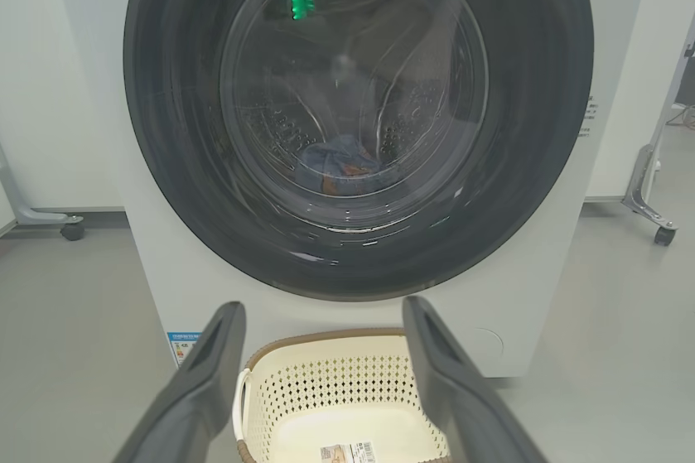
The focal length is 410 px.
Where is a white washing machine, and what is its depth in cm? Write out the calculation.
Position in the image: (345, 92)
Endpoints: (113, 161), (593, 161)
Size in the image = 593 - 113 = 480 px
True size ≈ 55.6 cm
Depth = focal length * true size / size in the image = 410 * 55.6 / 480 = 47.5 cm
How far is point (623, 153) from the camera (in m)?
1.13
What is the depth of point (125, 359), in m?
0.67
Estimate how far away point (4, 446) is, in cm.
52.2
